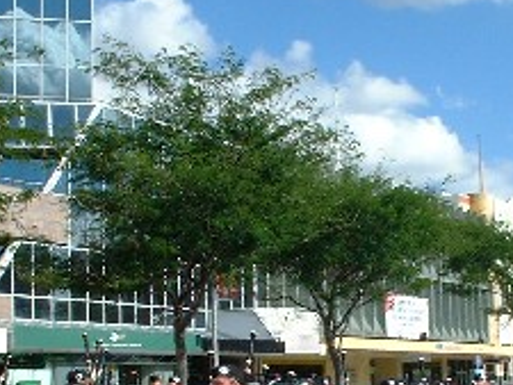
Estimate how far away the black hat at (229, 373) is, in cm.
942.2
